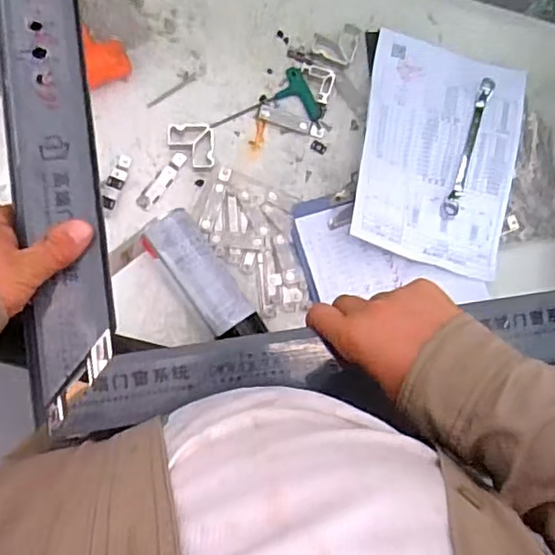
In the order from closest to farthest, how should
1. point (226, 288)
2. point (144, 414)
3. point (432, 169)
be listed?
1. point (144, 414)
2. point (226, 288)
3. point (432, 169)

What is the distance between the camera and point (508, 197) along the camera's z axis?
0.757m

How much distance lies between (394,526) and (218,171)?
1.846 ft

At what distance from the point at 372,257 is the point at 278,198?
140mm

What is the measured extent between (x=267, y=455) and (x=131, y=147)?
0.546 m

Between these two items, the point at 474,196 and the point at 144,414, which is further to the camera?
the point at 474,196

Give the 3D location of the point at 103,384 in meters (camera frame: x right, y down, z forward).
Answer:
(-0.126, 0.078, 0.430)

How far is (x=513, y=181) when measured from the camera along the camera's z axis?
2.515 ft

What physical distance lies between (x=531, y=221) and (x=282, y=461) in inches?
24.52

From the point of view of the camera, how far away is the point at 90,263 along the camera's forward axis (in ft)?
1.441

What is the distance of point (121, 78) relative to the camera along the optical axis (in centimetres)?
73.3

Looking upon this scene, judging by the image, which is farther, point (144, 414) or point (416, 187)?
point (416, 187)

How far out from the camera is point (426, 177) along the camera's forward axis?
75.1 centimetres

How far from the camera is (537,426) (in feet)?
1.129

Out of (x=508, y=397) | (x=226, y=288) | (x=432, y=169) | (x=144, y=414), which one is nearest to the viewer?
(x=508, y=397)

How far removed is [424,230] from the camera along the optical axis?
738mm

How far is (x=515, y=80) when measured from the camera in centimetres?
76.8

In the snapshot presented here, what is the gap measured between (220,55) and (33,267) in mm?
462

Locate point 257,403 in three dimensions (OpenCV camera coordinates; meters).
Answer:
(-0.012, 0.074, 0.352)

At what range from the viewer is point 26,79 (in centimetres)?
44.6

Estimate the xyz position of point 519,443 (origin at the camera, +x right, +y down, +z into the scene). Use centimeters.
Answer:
(14.1, 9.7, 34.6)

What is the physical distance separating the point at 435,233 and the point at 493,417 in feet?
1.355
